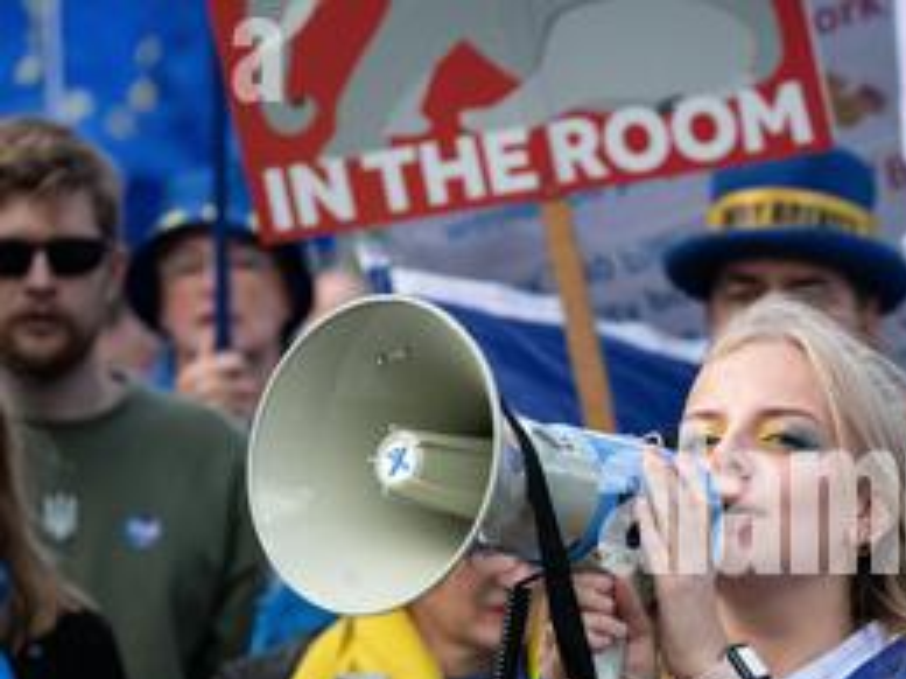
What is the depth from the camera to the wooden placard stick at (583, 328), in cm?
965.6
